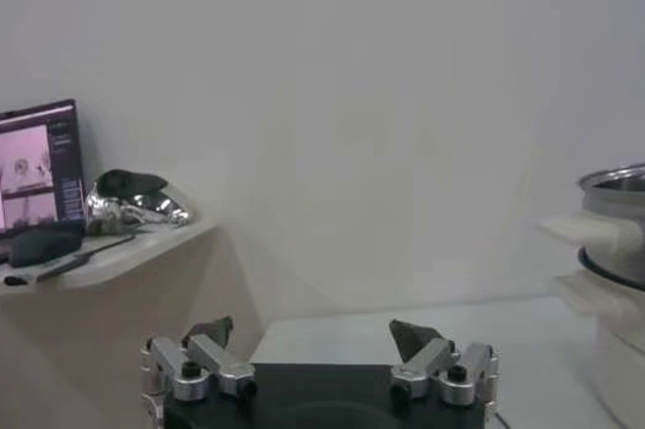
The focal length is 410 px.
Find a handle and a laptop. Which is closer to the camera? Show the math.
Handle: pixel (585, 229), depth ≈ 31.1 cm
Laptop: pixel (5, 157), depth ≈ 83.4 cm
Compare the depths: 31.1 < 83.4
Closer: handle
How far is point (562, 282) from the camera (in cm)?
36.6
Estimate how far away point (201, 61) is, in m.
0.734
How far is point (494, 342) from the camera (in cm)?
53.7
